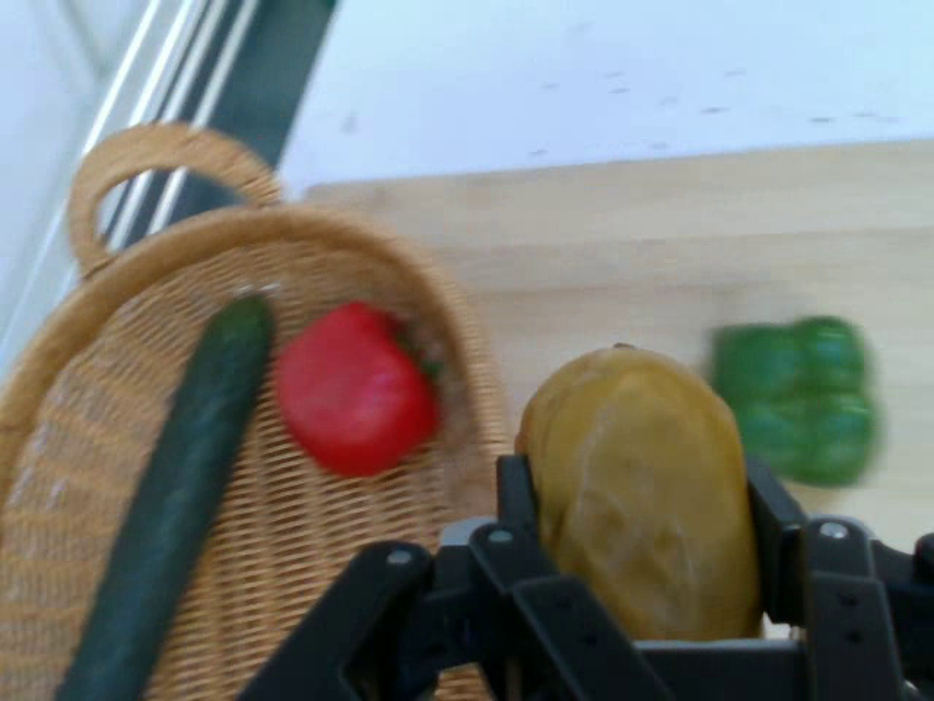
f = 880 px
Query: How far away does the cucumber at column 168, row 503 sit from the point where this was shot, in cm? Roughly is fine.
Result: 40
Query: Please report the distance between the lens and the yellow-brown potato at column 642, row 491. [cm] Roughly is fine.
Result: 16
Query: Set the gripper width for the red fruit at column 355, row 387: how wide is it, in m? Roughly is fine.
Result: 0.06
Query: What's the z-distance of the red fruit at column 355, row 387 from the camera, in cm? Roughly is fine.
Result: 37
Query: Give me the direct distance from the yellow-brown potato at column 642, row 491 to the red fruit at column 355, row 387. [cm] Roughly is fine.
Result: 22
